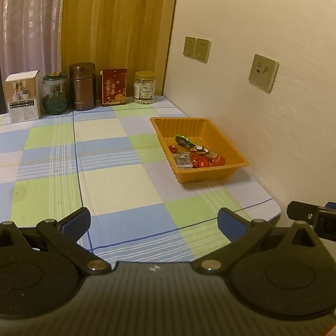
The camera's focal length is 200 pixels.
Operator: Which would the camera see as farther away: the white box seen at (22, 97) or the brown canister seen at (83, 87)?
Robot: brown canister
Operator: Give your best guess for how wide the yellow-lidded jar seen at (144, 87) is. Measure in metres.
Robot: 0.095
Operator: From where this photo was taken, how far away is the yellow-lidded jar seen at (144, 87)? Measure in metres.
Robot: 0.816
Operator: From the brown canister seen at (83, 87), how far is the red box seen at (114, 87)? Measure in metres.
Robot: 0.133
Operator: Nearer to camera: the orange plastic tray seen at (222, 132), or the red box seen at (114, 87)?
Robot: orange plastic tray
